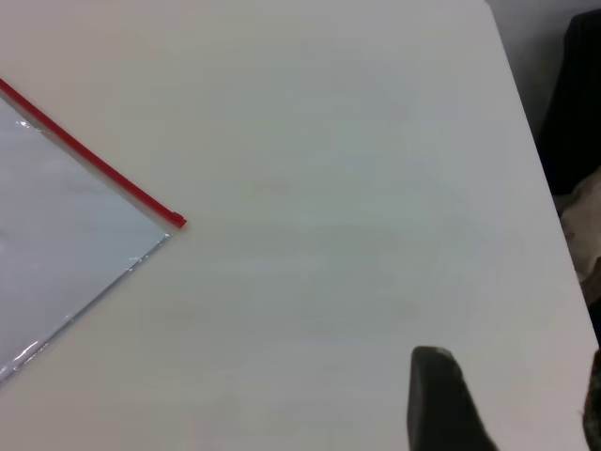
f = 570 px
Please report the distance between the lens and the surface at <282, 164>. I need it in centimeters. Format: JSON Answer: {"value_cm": 60.4}
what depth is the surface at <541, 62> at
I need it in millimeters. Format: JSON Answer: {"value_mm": 1101}
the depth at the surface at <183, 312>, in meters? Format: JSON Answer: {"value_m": 0.519}
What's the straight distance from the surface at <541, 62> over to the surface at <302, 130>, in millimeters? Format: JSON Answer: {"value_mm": 691}
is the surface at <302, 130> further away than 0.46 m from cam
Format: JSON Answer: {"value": true}
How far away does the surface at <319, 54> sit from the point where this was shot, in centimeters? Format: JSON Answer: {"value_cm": 69.8}
